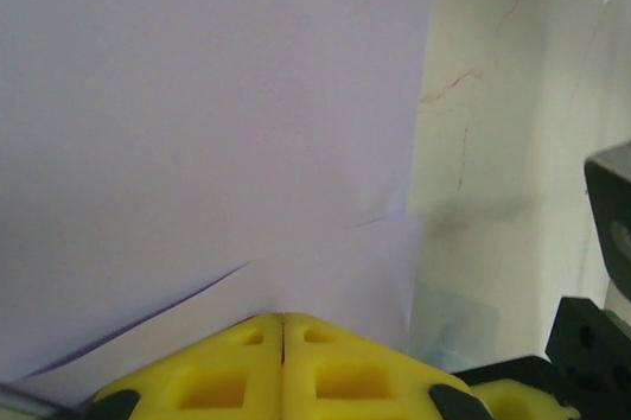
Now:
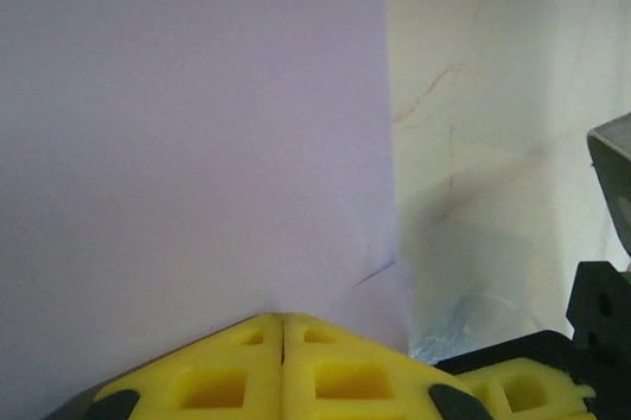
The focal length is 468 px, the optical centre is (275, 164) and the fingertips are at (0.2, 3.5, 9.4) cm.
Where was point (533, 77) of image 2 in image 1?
[533, 109]
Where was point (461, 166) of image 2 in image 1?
[470, 169]
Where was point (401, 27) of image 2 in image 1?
[438, 19]
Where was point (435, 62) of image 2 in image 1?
[461, 60]
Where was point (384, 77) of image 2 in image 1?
[421, 56]
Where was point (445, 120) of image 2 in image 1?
[462, 118]
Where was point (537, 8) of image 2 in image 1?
[542, 46]
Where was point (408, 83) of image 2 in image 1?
[438, 70]
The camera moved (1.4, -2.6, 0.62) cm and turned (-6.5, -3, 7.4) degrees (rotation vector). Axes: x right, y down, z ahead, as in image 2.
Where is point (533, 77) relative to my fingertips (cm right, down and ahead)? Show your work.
Same point in image 1: (533, 109)
Lens distortion: small
Without the rotation = (533, 109) rotated by (6.5, 3, -7.4) degrees = (559, 15)
Parallax in y = 15 - 77 = -62 px
Pixels from centre = 15 - 164 = -149 px
Depth = (focal length · move down - pixels from centre · move ahead) / parallax = (468 · (-2.6) - (-149) · 0.62) / (-62) = (-1216.8 - (-92.38)) / (-62) = -1124.42 / (-62) = 18.1 cm
Right of the camera = (x - centre x) · depth / focal length = (533 - 275) · 18.1 / 468 = 10.0 cm
Down from the camera = (y - centre y) · depth / focal length = (77 - 164) · 18.1 / 468 = -3.4 cm
Offset = (right, down, depth) - fingertips = (10.0, -3.4, 18.1) - (0.2, 3.5, 9.4) = (9.8, -6.9, 8.7) cm
Between the fingers? no
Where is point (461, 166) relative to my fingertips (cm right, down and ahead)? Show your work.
Same point in image 1: (470, 169)
Lens distortion: small
Without the rotation = (470, 169) rotated by (6.5, 3, -7.4) degrees = (497, 88)
Parallax in y = 88 - 166 = -78 px
Pixels from centre = 88 - 164 = -76 px
Depth = (focal length · move down - pixels from centre · move ahead) / parallax = (468 · (-2.6) - (-76) · 0.62) / (-78) = (-1216.8 - (-47.12)) / (-78) = -1169.68 / (-78) = 15.0 cm
Right of the camera = (x - centre x) · depth / focal length = (461 - 275) · 15.0 / 468 = 6.0 cm
Down from the camera = (y - centre y) · depth / focal length = (166 - 164) · 15.0 / 468 = 0.1 cm
Offset = (right, down, depth) - fingertips = (6.0, 0.1, 15.0) - (0.2, 3.5, 9.4) = (5.8, -3.4, 5.6) cm
Between the fingers? no
